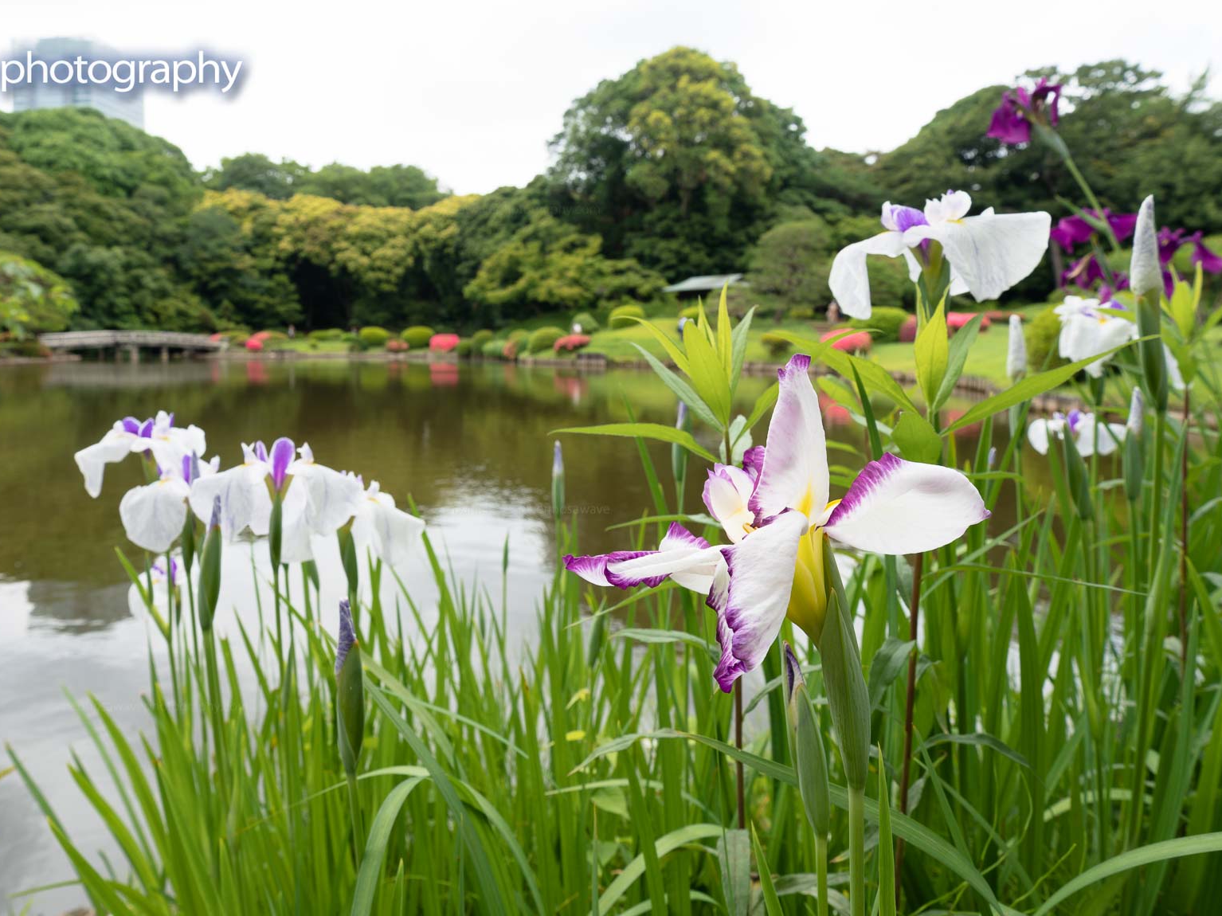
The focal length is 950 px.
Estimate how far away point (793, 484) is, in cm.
34.8
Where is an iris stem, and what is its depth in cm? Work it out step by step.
Location: (908, 704)
Opposite edges: (895, 903), (918, 553)
Size in the image = sqrt((918 - 895)^2 + (903 - 553)^2) = 351 px
Physical size ≈ 15.4 cm
Distance = focal length * physical size / size in the image = 950 * 15.4 / 351 = 41.7 cm
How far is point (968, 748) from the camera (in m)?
0.468
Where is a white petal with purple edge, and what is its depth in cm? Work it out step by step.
Location: (757, 595)
Opposite edges: (724, 690), (785, 513)
Size in the image = sqrt((785 - 724)^2 + (690 - 513)^2) = 187 px
Physical size ≈ 6.7 cm
Distance = focal length * physical size / size in the image = 950 * 6.7 / 187 = 34.0 cm
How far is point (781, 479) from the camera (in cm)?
34.8
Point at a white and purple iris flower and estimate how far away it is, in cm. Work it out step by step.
Location: (791, 530)
Opposite edges: (592, 581), (957, 471)
Size in the image = sqrt((957 - 592)^2 + (581 - 471)^2) = 381 px
Physical size ≈ 13.9 cm
Distance = focal length * physical size / size in the image = 950 * 13.9 / 381 = 34.7 cm
